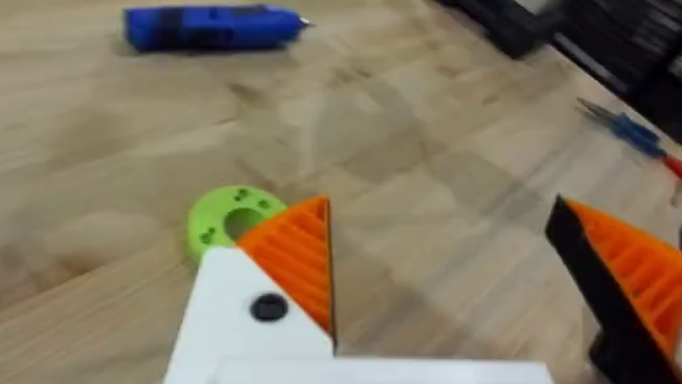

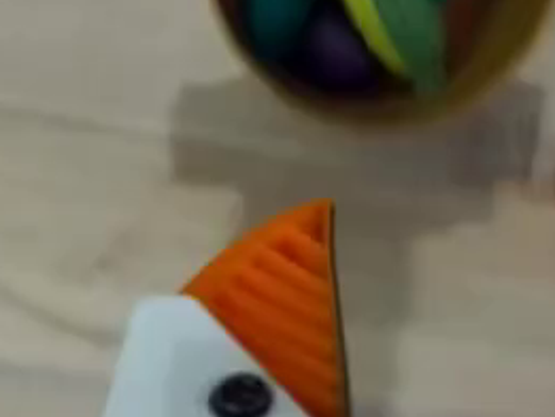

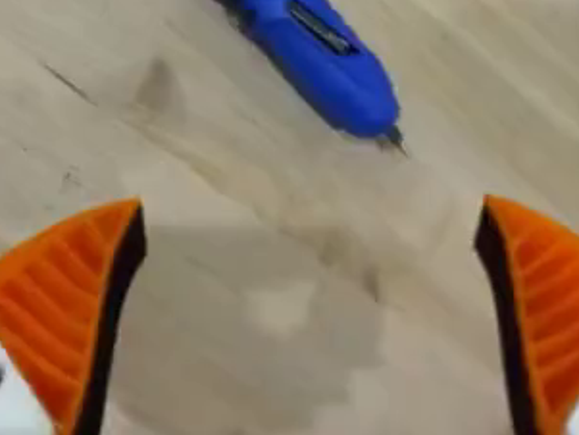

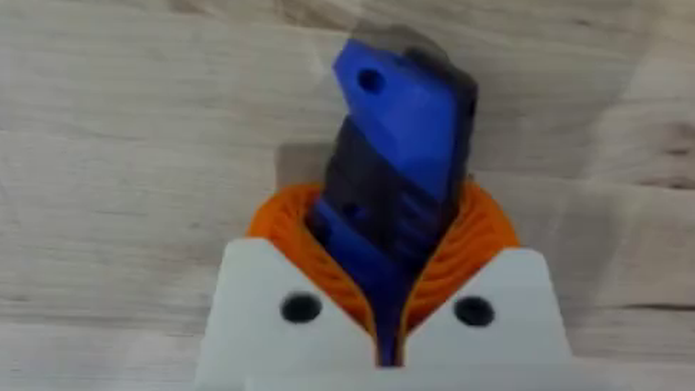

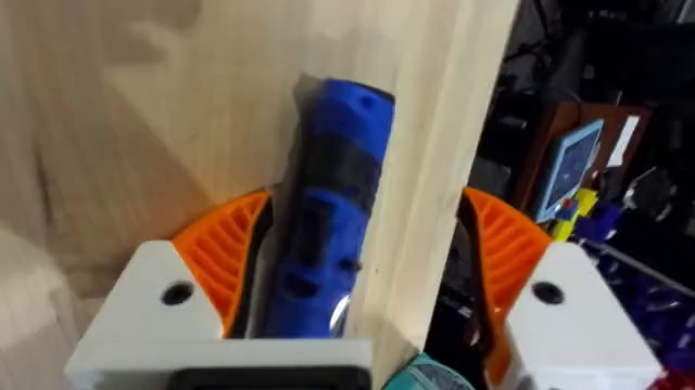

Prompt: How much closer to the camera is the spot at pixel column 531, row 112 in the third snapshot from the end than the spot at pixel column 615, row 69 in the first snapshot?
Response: 48.9 inches.

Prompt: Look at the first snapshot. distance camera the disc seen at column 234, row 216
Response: Around 15.4 inches.

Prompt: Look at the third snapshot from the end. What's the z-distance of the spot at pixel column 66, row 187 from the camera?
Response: Around 15.8 inches.

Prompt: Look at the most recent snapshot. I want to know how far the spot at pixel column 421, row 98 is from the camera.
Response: Around 10.9 inches.

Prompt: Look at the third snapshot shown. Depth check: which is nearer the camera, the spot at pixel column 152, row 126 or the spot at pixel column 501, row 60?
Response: The spot at pixel column 152, row 126.

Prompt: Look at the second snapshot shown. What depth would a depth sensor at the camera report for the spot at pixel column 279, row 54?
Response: Around 12.9 inches.

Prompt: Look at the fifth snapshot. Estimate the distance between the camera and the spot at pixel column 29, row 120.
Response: Around 4.9 inches.

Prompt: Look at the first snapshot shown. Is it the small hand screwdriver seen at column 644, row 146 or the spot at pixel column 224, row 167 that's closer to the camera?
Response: The spot at pixel column 224, row 167.

